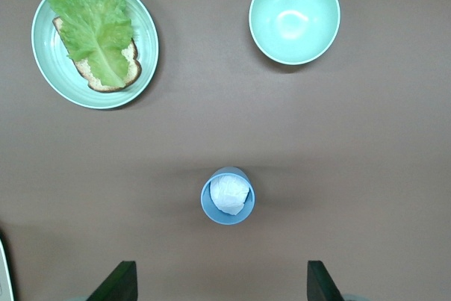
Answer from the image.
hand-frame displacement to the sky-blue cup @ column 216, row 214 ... 2.8 cm to the left, 5.1 cm down, 28.2 cm forward
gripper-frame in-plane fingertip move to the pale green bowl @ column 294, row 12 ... 9.5 cm to the right, 26.9 cm up
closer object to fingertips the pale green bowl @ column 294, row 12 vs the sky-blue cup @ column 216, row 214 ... sky-blue cup
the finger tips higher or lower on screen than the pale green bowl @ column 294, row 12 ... lower
